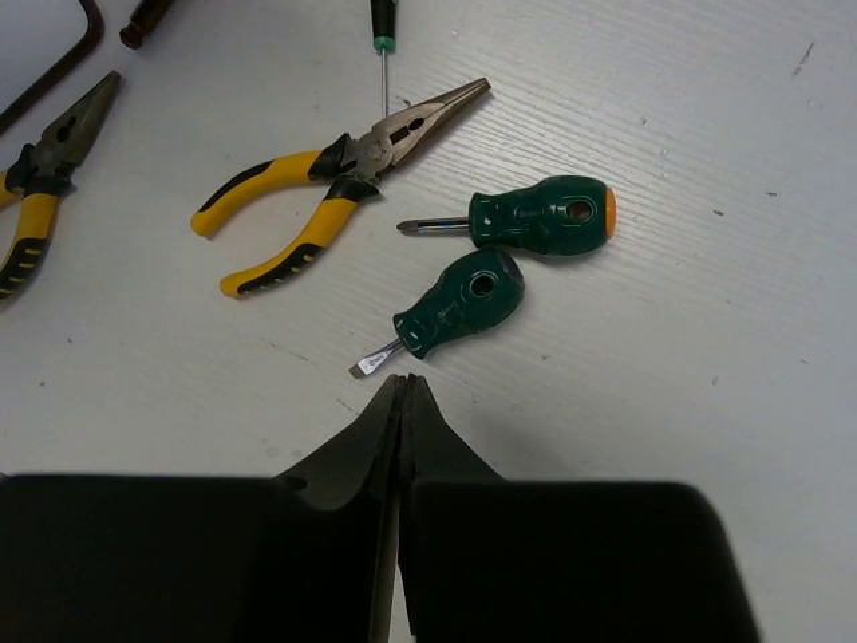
To approach the small green-and-black-handled screwdriver at pixel (564, 215) from its side facing toward the gripper, should you come in from the right or left, in the camera's view? left
Which appears later when sweeping across the photo from right to left, the thin screwdriver at pixel (388, 30) or the small green-and-black-handled screwdriver at pixel (564, 215)? the thin screwdriver
Turn the image upside down: which of the small green-and-black-handled screwdriver at pixel (564, 215) or the thin screwdriver at pixel (388, 30) would now appear lower? the thin screwdriver
